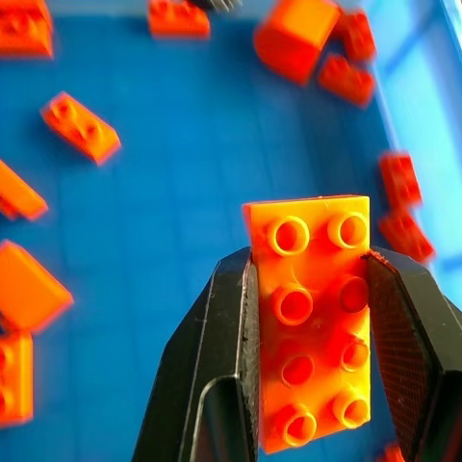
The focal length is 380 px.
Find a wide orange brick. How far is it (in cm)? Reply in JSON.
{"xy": [311, 333], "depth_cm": 9.3}
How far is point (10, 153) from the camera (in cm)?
17.1
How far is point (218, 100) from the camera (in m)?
0.207
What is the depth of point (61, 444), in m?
0.148
